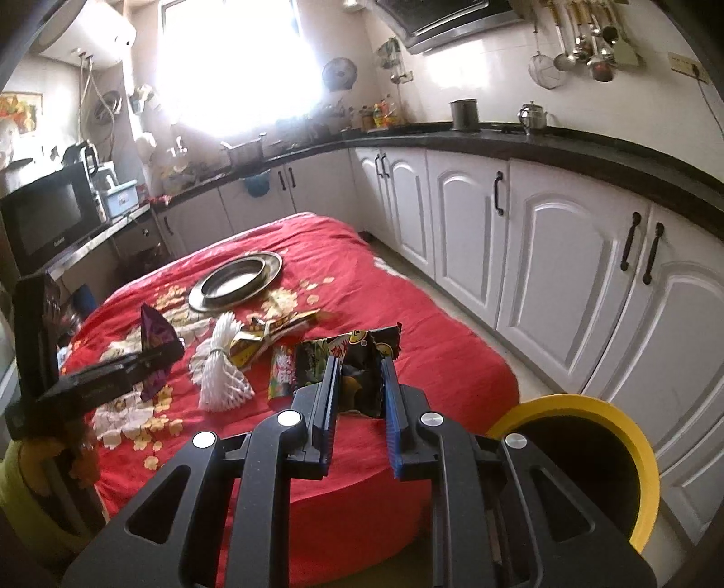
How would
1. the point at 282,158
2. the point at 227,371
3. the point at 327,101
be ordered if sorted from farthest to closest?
the point at 327,101 → the point at 282,158 → the point at 227,371

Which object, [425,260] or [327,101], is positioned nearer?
[425,260]

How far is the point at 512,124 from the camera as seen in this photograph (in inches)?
37.49

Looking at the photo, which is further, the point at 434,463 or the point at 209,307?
the point at 209,307

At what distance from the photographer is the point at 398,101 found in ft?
5.41

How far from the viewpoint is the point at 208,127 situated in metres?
1.56

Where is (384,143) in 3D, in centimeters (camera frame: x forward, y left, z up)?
(114.3, -11.3, 71.1)

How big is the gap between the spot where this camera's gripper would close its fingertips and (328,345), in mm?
21

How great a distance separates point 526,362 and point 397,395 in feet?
3.12

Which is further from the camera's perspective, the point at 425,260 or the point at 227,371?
the point at 425,260

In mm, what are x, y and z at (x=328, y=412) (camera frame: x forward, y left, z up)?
(86, 10, -38)

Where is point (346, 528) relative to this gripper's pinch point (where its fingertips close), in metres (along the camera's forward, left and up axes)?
(0.042, 0.012, -0.156)

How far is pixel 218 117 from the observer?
5.137 feet

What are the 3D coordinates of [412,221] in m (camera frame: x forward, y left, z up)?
(1.244, -0.244, 0.350)

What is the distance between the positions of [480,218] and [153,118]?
231.0 cm

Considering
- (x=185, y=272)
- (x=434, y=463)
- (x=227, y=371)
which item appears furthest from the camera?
(x=185, y=272)

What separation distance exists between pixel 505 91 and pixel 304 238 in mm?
1227

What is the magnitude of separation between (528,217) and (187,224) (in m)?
1.73

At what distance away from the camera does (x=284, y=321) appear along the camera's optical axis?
0.34m

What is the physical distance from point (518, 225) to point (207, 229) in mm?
1629

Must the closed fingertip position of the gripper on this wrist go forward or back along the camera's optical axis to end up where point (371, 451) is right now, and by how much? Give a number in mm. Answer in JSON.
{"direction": "forward", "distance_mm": 81}

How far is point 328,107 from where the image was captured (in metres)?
1.81

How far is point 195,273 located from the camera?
58.9cm

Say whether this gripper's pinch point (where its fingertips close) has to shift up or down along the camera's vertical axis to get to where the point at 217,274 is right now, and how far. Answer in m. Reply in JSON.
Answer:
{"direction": "up", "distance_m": 0.084}

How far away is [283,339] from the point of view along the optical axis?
12.67 inches

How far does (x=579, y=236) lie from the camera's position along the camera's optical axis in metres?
0.47

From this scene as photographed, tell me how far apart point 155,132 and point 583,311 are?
2610 mm
